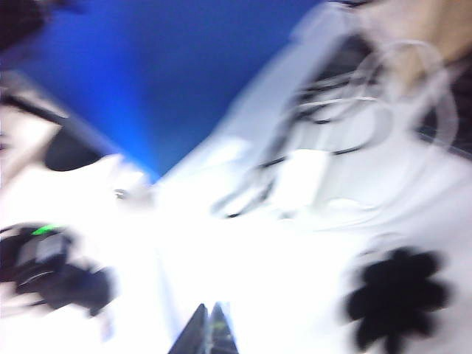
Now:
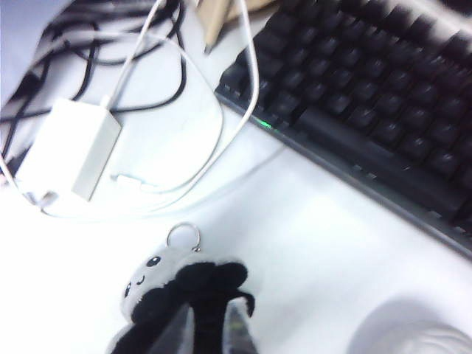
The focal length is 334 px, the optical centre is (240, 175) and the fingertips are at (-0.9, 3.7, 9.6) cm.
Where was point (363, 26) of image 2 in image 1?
out of view
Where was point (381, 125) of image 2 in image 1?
out of view
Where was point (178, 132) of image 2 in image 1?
[382, 164]
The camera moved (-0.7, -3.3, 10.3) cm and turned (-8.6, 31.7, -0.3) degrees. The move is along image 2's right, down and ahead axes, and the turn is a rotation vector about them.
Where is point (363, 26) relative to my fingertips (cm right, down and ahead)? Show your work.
Same point in image 1: out of view, so can't triangulate
Depth by eye ≈ 25.3 cm
Right of the camera = (x - centre x) × depth / focal length = (363 - 240) × 25.3 / 334 = 9.3 cm
Down from the camera = (y - centre y) × depth / focal length = (26 - 175) × 25.3 / 334 = -11.3 cm
Offset = (right, down, depth) - fingertips = (9.3, -11.3, 25.3) - (-0.9, 3.7, 9.6) = (10.2, -15.0, 15.7) cm
Is that point where the fingertips would close? no
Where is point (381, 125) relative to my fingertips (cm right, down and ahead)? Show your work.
Same point in image 1: out of view, so can't triangulate
Depth by eye ≈ 22.5 cm
Right of the camera = (x - centre x) × depth / focal length = (381 - 240) × 22.5 / 334 = 9.5 cm
Down from the camera = (y - centre y) × depth / focal length = (125 - 175) × 22.5 / 334 = -3.4 cm
Offset = (right, down, depth) - fingertips = (9.5, -3.4, 22.5) - (-0.9, 3.7, 9.6) = (10.4, -7.1, 12.9) cm
Is that point where the fingertips would close? no
